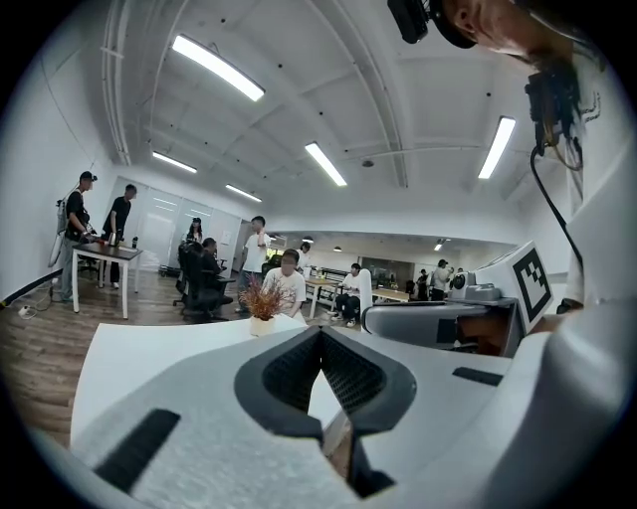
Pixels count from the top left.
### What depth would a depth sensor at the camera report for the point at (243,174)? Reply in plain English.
It's about 4.34 m away.

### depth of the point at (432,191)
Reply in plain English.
Roughly 2.96 m from the viewpoint.

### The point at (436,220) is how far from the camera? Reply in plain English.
Maybe 2.88 m.

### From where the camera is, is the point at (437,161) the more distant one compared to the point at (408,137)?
yes

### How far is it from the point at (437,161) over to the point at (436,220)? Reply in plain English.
It's about 1.29 m.

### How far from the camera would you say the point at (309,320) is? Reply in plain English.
Depth: 2.86 m.

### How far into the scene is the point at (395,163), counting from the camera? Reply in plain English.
Depth: 2.65 m.

